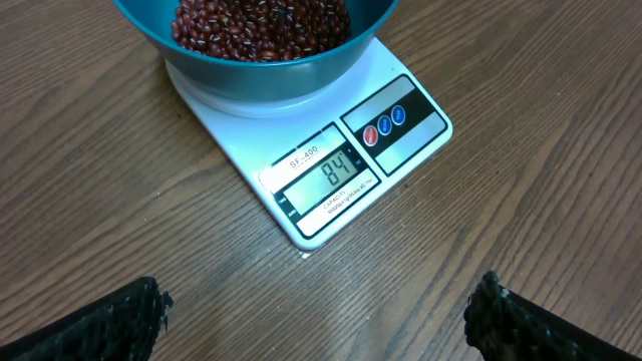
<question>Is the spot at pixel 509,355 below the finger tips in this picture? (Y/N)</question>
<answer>Y.</answer>
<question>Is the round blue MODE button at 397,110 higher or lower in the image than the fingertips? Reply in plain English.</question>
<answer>The round blue MODE button at 397,110 is higher in the image.</answer>
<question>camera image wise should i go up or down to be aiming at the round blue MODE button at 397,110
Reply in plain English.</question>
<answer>Up.</answer>
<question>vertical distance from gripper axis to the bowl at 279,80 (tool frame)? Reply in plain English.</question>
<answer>Moving 4.5 cm up aligns it.</answer>
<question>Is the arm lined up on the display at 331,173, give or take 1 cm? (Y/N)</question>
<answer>N.</answer>
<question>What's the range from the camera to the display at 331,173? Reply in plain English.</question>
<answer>Estimated at 22.6 cm.</answer>
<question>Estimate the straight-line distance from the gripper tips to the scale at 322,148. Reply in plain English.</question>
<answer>roughly 14.5 cm</answer>
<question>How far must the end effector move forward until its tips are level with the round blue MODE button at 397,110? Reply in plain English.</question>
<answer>17.4 cm in the pointing direction.</answer>
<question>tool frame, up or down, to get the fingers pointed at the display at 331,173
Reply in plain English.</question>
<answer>The gripper should go down.</answer>
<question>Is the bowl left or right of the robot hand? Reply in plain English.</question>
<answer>I'd say left.</answer>
